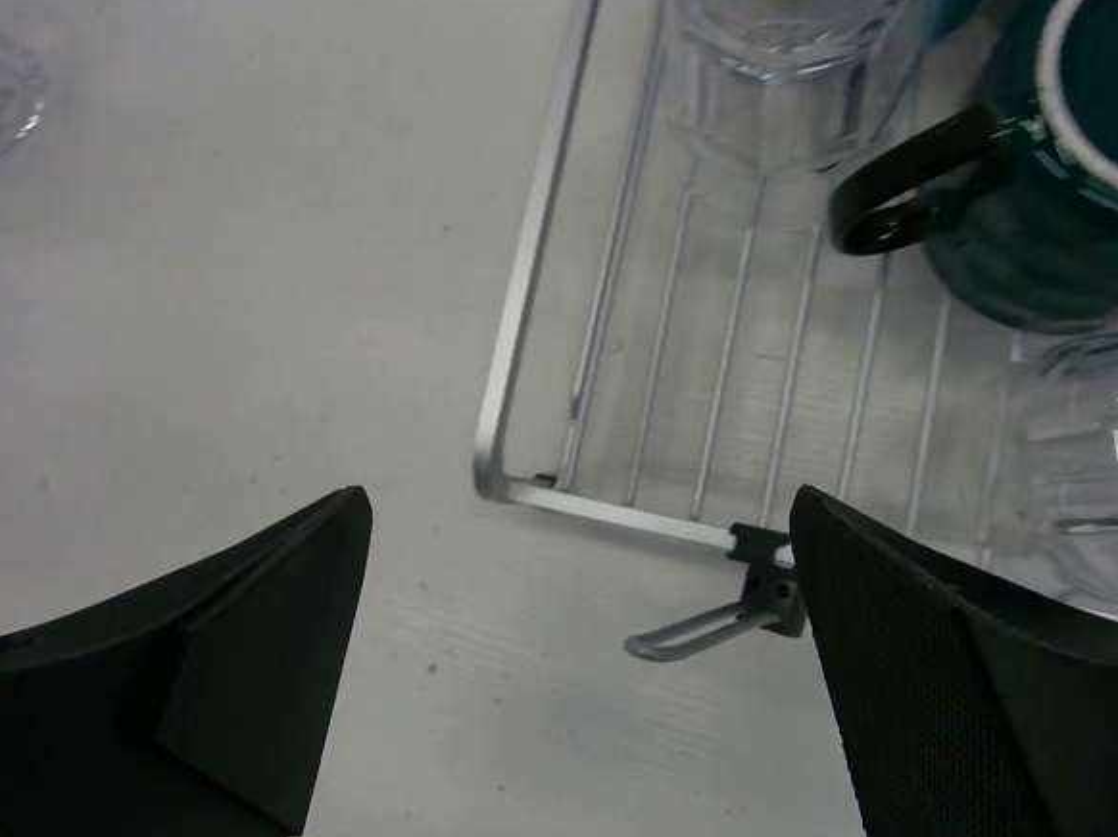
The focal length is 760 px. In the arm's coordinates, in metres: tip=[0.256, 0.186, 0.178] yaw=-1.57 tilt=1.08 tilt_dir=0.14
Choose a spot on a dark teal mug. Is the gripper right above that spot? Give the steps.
Dark teal mug: at (1042, 214)
Going straight down, the gripper lands at: (654, 512)
Gap right in the image ~ 0.107 m
Gap up in the image ~ 0.072 m
Image right, in the arm's axes = (cos(yaw), sin(yaw)) = (cos(-1.57), sin(-1.57)) = (0.001, -1.000)
Image up, in the arm's axes = (-sin(yaw), cos(yaw)) = (1.000, 0.001)
Move = gap right * image right + gap up * image up = 0.107 * (0.001, -1.000) + 0.072 * (1.000, 0.001) = (0.072, -0.107) m
Goal = tip + move = (0.256, 0.186) + (0.072, -0.107) = (0.328, 0.079) m
Length of the move = sqrt(0.072**2 + (-0.107)**2) = 0.129 m
Lined up (within 0.02 m)? 0.129 >= 0.02, so no
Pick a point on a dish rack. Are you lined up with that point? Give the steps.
Dish rack: at (688, 373)
Going straight down, the gripper lands at: (654, 512)
Gap right in the image ~ 0.004 m
Gap up in the image ~ 0.060 m
Image right, in the arm's axes = (cos(yaw), sin(yaw)) = (cos(-1.57), sin(-1.57)) = (0.001, -1.000)
Image up, in the arm's axes = (-sin(yaw), cos(yaw)) = (1.000, 0.001)
Move = gap right * image right + gap up * image up = 0.004 * (0.001, -1.000) + 0.060 * (1.000, 0.001) = (0.060, -0.004) m
Goal = tip + move = (0.256, 0.186) + (0.060, -0.004) = (0.316, 0.182) m
Length of the move = sqrt(0.060**2 + (-0.004)**2) = 0.060 m
Lined up (within 0.02 m)? 0.060 >= 0.02, so no
